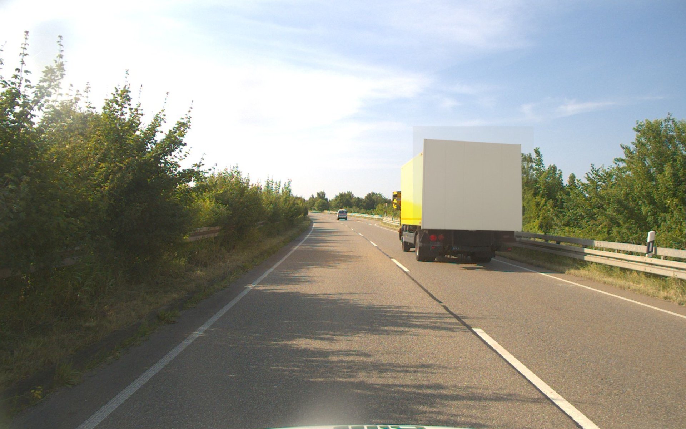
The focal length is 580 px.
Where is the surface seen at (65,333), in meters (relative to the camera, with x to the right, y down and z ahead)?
(-3.07, 1.27, 6.26)

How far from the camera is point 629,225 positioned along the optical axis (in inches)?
791

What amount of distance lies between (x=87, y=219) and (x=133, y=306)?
190 cm

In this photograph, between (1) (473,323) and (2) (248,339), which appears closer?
(2) (248,339)

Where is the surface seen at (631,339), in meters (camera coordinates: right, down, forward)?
(3.63, 1.57, 7.41)

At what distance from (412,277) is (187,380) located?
917 cm

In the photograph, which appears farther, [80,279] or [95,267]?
[95,267]

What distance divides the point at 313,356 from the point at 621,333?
4334 millimetres

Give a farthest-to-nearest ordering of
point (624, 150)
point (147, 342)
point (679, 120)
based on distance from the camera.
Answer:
point (624, 150) > point (679, 120) > point (147, 342)

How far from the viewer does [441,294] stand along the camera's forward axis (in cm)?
1110

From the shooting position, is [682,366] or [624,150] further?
[624,150]

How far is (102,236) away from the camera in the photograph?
829cm

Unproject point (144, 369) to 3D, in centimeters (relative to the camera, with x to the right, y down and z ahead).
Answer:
(-199, 148, 564)

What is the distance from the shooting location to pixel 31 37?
5146 mm

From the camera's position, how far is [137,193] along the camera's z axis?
9.03m

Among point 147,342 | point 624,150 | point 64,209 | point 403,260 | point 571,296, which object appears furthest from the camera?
point 624,150

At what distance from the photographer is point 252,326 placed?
7.84m

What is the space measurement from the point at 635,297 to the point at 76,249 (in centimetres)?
1002

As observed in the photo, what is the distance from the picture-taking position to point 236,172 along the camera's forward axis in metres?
21.5

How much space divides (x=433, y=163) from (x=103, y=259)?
937 cm

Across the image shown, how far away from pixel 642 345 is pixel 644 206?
1416 centimetres

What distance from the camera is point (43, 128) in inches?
235

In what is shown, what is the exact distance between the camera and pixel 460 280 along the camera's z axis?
44.5 ft
